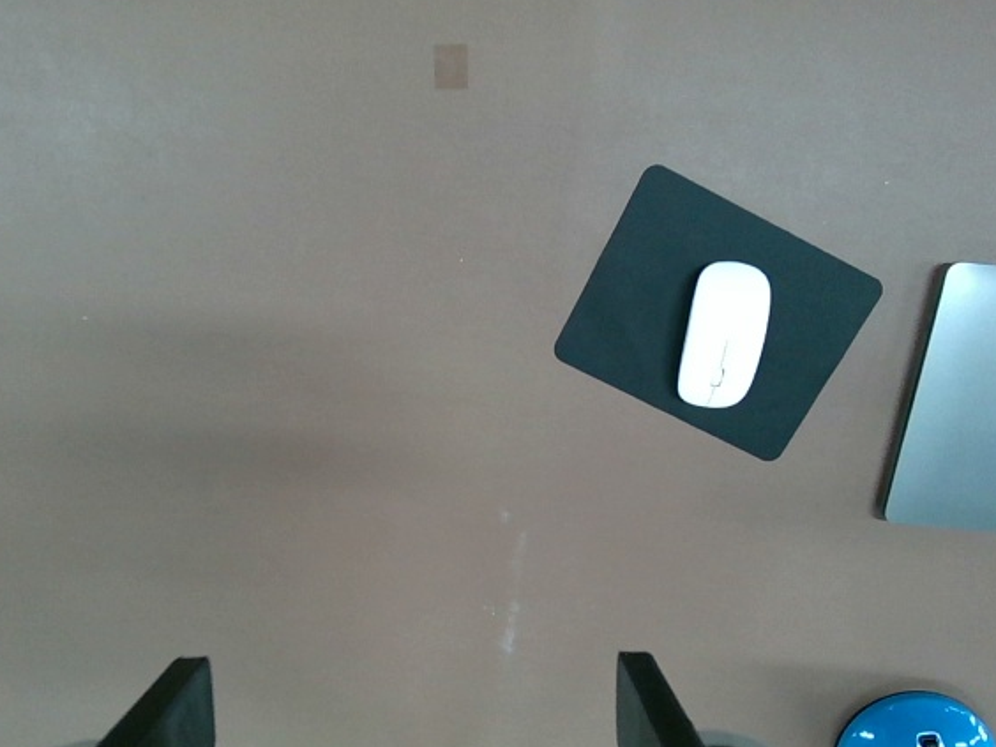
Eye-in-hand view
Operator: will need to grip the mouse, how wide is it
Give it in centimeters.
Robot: 5.9
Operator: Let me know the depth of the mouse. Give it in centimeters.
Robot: 51.5
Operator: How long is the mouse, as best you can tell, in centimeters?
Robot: 11.2
